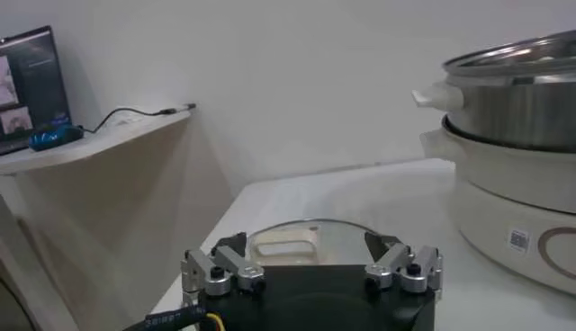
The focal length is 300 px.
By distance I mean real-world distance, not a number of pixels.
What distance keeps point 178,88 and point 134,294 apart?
0.701 metres

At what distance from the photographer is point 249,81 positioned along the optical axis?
671mm

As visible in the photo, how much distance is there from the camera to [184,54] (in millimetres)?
675

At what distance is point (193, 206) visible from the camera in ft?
2.648

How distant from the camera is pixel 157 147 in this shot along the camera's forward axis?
0.764 meters

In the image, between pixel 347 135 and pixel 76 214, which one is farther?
pixel 76 214

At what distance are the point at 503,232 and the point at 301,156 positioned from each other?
46.5cm

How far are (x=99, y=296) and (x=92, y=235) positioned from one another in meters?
0.248

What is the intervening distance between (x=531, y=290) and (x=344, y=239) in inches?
8.41

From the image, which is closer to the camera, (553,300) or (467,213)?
(553,300)

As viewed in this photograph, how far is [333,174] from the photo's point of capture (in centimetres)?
69.1

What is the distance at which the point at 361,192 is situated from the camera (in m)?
0.575

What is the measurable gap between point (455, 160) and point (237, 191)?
55.0 cm

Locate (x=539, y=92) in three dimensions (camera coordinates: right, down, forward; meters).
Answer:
(0.196, -0.060, 0.231)

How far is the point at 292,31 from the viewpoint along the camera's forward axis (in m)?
0.621

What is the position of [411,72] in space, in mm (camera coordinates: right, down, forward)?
(249, -198, 607)

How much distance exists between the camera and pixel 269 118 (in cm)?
69.2

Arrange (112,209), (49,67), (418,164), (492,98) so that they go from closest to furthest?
(492,98)
(418,164)
(49,67)
(112,209)

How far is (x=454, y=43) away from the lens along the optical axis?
1.887ft

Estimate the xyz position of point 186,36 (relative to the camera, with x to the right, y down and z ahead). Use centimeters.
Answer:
(-23.4, -29.6, 66.1)

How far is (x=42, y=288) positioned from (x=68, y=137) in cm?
71.9

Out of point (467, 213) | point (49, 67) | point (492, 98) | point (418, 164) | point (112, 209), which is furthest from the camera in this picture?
point (112, 209)

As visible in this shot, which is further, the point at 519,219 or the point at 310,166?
the point at 310,166
